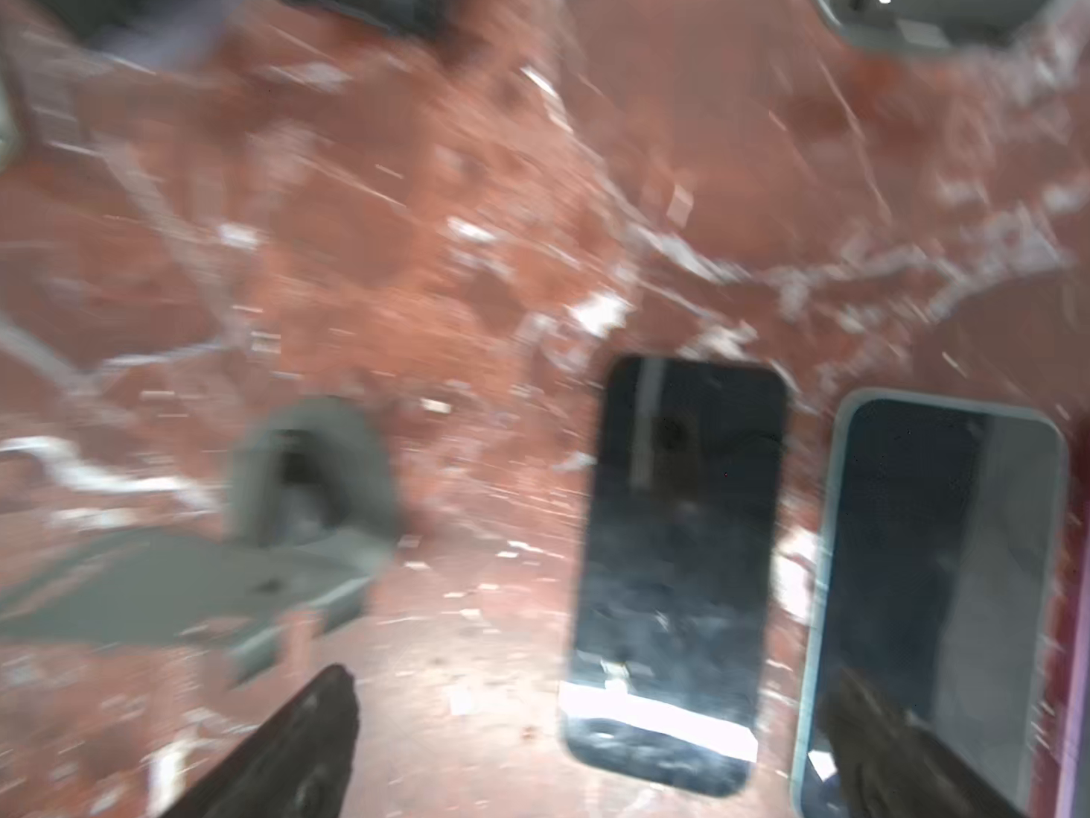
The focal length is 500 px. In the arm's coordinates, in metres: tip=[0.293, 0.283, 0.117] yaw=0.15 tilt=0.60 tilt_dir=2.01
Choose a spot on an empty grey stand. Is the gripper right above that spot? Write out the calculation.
Empty grey stand: pixel (309, 486)
Going straight down, the gripper lands at: (628, 573)
Offset right in the picture ≈ -0.133 m
Offset up in the picture ≈ 0.030 m
Picture right, in the arm's axes = (cos(yaw), sin(yaw)) = (cos(0.15), sin(0.15)) = (0.989, 0.149)
Picture up, in the arm's axes = (-sin(yaw), cos(yaw)) = (-0.149, 0.989)
Move = offset right × picture right + offset up × picture up = -0.133 × (0.989, 0.149) + 0.030 × (-0.149, 0.989) = (-0.136, 0.010) m
Target = tip + move = (0.293, 0.283) + (-0.136, 0.010) = (0.157, 0.293) m
Length of the move = √((-0.136)² + 0.010²) = 0.136 m
Lined up (within 0.02 m)? 0.136 ≥ 0.02, so no
